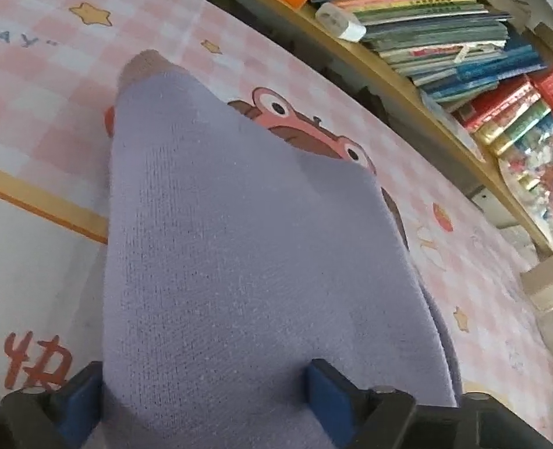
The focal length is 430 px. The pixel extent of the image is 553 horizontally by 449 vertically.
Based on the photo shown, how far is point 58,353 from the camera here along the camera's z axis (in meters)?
0.14

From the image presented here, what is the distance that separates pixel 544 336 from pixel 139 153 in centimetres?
60.7

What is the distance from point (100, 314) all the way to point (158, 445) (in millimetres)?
76

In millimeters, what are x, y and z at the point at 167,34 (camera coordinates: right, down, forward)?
(-85, -160, 329)

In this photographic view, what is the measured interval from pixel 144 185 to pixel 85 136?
8.8cm

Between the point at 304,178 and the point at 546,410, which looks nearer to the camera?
the point at 304,178

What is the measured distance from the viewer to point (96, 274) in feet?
0.57

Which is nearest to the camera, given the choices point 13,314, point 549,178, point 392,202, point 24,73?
point 13,314

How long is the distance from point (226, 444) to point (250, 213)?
3.45 inches

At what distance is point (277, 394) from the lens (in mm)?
130

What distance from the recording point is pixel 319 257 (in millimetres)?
188

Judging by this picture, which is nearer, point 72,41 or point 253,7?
point 72,41

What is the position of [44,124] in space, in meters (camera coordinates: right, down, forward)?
(-0.120, -0.056, 0.202)

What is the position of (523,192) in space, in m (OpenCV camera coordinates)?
(0.421, -0.061, 0.653)

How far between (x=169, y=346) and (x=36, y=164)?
12.3 cm

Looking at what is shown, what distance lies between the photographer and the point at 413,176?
0.48m

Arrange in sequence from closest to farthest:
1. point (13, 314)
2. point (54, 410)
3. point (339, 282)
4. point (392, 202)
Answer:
point (54, 410) < point (13, 314) < point (339, 282) < point (392, 202)

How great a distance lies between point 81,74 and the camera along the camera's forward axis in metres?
0.24

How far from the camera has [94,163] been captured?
0.684ft

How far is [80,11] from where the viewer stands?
279 millimetres

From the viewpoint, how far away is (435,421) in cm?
8.2

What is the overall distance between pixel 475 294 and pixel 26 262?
420 mm

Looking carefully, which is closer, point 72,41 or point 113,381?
point 113,381
